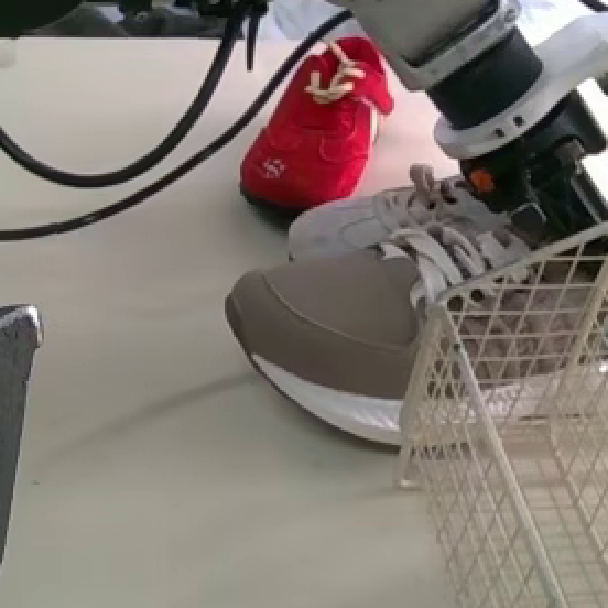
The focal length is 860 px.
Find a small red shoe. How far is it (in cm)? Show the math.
Location: (318, 128)
Endpoints: (279, 101), (368, 155)
Apparent size = sqrt((368 - 279)^2 + (155 - 101)^2) = 104 px
Real size ≈ 6.6 cm
Depth = focal length * real size / apparent size = 860 * 6.6 / 104 = 54.6 cm
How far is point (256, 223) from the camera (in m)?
0.509
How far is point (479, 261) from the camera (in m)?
0.394
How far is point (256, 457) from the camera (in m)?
0.379
